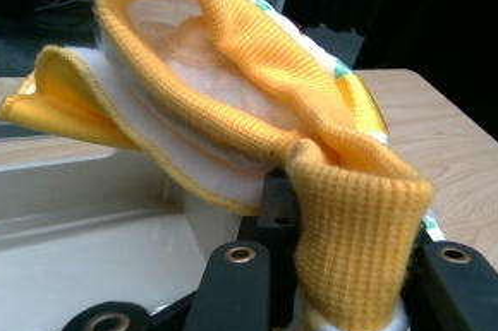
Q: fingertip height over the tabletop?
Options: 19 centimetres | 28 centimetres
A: 19 centimetres
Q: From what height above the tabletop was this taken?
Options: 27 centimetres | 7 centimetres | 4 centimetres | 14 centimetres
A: 27 centimetres
